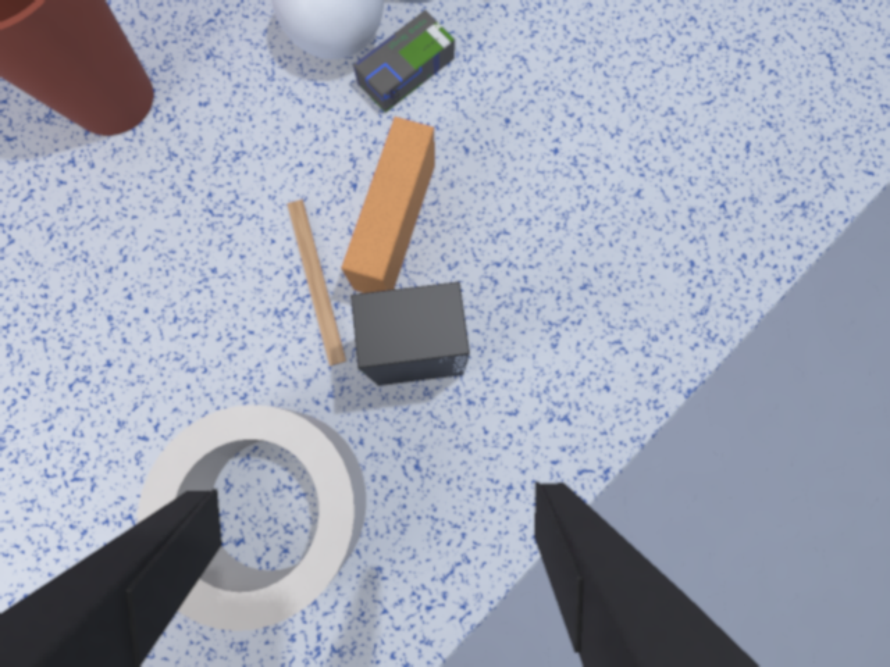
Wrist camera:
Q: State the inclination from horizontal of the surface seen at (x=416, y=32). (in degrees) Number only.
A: 0
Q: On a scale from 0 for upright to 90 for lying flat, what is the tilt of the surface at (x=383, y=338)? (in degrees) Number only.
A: 90
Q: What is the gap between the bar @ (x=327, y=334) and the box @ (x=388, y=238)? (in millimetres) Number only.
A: 16
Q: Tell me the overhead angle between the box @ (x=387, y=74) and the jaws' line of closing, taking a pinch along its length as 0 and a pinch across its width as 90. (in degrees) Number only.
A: 41
